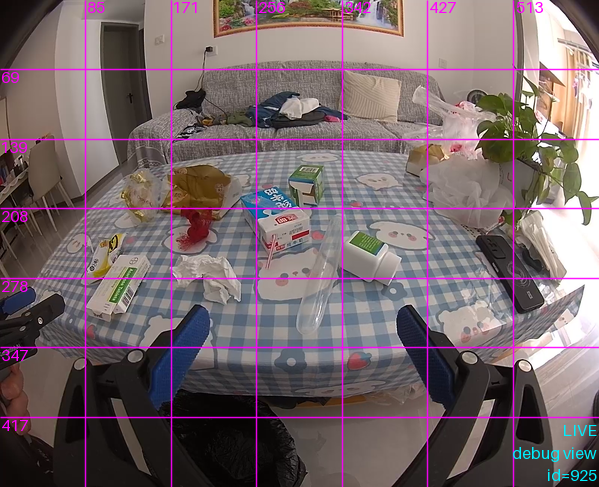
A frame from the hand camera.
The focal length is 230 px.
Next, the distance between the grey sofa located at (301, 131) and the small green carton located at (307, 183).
83.5 centimeters
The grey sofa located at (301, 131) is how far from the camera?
107.4 centimeters
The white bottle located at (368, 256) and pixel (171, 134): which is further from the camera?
pixel (171, 134)
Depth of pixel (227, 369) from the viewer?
20.0 centimeters
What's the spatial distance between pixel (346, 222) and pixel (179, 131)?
133.4 centimeters
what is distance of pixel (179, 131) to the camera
115.8 centimeters
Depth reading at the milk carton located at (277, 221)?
30.2 centimeters
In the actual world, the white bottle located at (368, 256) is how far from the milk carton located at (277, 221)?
12.7 centimeters
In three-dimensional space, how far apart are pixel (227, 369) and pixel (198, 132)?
143.0 centimeters
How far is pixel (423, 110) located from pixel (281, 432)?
203.2 centimeters
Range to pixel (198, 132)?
121.1 centimeters
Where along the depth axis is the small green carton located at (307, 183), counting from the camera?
38.2 centimeters
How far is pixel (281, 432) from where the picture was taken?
28.1 centimeters
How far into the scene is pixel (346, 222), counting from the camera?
36.8 centimeters
